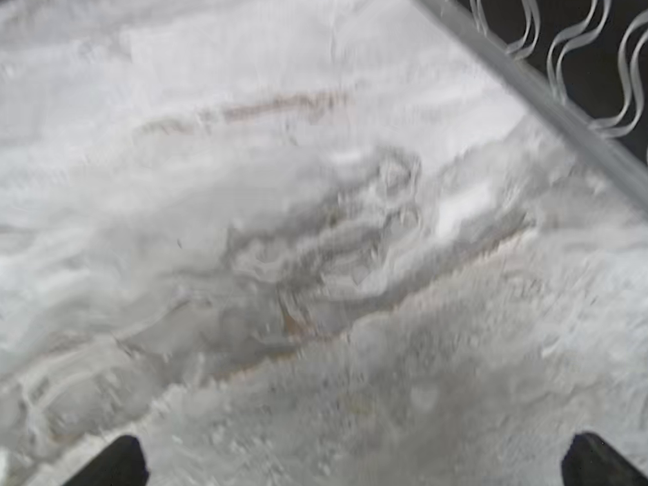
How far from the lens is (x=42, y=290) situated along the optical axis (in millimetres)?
220

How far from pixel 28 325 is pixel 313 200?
0.461 ft

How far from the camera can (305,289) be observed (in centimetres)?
19.9

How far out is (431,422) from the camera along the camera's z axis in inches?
6.62

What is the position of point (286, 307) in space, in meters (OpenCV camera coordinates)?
(-0.016, 0.026, 0.197)

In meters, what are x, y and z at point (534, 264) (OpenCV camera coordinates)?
(0.095, 0.009, 0.188)

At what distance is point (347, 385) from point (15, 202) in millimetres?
200

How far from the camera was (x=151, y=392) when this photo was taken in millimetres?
191

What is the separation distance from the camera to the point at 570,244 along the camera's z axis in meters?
0.19

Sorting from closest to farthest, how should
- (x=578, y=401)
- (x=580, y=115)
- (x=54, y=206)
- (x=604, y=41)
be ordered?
(x=578, y=401) < (x=604, y=41) < (x=580, y=115) < (x=54, y=206)

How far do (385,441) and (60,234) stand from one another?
0.604 ft

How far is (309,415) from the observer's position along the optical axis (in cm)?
17.7

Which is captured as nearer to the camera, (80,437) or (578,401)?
(578,401)

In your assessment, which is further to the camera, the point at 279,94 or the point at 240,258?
the point at 279,94

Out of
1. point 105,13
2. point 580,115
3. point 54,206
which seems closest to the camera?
point 580,115

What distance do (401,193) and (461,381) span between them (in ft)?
0.28

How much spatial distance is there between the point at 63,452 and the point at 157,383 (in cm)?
4.1

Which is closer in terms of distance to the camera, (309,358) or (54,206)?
(309,358)

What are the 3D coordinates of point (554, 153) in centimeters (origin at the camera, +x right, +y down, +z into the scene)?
(11.9, -4.3, 21.1)

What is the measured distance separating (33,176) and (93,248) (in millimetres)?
64

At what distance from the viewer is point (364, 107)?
239 millimetres

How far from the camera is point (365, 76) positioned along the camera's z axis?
0.25 meters

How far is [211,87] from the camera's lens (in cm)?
26.1
